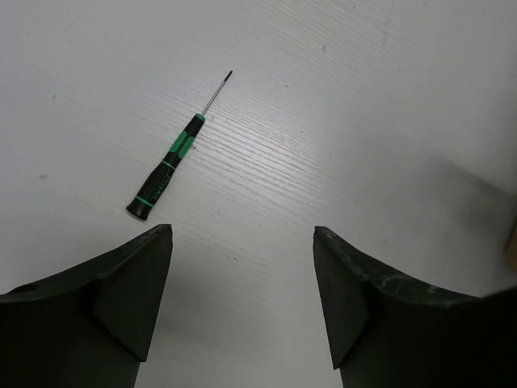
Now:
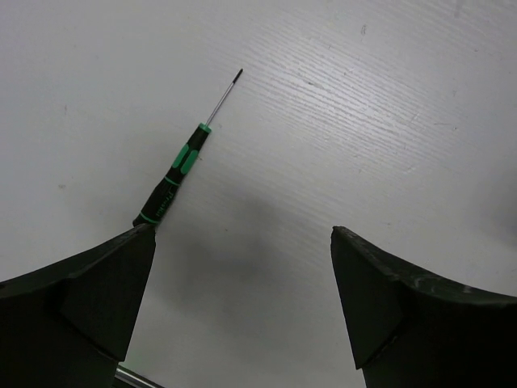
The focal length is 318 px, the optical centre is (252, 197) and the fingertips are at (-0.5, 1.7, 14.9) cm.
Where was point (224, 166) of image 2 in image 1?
[216, 154]
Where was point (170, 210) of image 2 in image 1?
[164, 194]
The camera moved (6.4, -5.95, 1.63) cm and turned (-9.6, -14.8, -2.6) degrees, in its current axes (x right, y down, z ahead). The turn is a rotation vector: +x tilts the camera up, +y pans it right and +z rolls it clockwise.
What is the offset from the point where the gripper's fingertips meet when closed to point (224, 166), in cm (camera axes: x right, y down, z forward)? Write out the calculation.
Same point in image 1: (216, 154)
Lens distortion: small
With the camera's turn undone = (216, 154) rotated by (9.6, 14.8, 2.6) degrees = (302, 98)
Disparity in x = 302 − 224 = 78 px
Pixels from centre = 302 − 252 = 50 px
Depth = (focal length × move right − pixels from centre × move ahead) / disparity = (318 × 6.4 − 50 × 1.63) / 78 = (2035.2 − 81.5) / 78 = 1953.7 / 78 = 25.0 cm
Right of the camera = (x − centre x) × depth / focal length = (224 − 252) × 25.0 / 318 = -2.2 cm
Down from the camera = (y − centre y) × depth / focal length = (166 − 197) × 25.0 / 318 = -2.4 cm
Offset = (right, down, depth) − fingertips = (-2.2, -2.4, 25.0) − (-0.5, 1.7, 14.9) = (-1.7, -4.1, 10.1) cm
Would the fingertips close on that exact spot? no
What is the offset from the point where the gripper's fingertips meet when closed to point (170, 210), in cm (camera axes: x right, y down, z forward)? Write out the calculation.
Same point in image 1: (164, 194)
Lens distortion: small
With the camera's turn undone = (164, 194) rotated by (9.6, 14.8, 2.6) degrees = (249, 139)
Disparity in x = 249 − 170 = 79 px
Pixels from centre = 249 − 252 = -3 px
Depth = (focal length × move right − pixels from centre × move ahead) / disparity = (318 × 6.4 − (-3) × 1.63) / 79 = (2035.2 − (-4.89)) / 79 = 2040.09 / 79 = 25.8 cm
Right of the camera = (x − centre x) × depth / focal length = (170 − 252) × 25.8 / 318 = -6.7 cm
Down from the camera = (y − centre y) × depth / focal length = (210 − 197) × 25.8 / 318 = 1.1 cm
Offset = (right, down, depth) − fingertips = (-6.7, 1.1, 25.8) − (-0.5, 1.7, 14.9) = (-6.2, -0.6, 10.9) cm
Would the fingertips close on that exact spot? no
